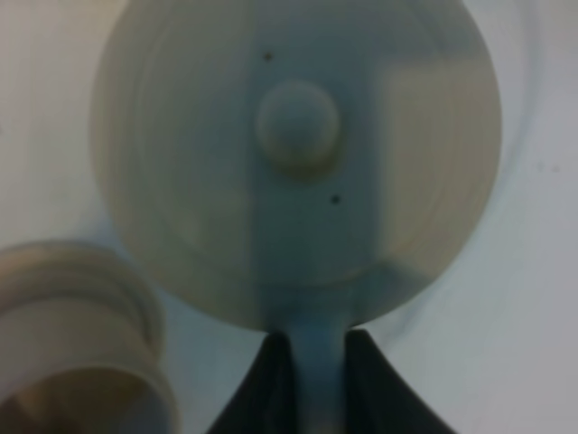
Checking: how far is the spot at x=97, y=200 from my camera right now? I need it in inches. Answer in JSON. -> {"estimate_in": 6.6}
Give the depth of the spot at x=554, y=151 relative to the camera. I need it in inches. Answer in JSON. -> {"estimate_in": 11.5}
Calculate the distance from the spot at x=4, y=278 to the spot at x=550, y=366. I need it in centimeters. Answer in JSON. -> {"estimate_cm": 32.9}
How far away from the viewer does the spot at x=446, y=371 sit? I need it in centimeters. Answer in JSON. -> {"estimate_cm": 29.8}
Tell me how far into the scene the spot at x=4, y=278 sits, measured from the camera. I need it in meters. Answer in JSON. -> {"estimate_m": 0.157}
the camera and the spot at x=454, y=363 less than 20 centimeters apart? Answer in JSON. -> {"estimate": false}
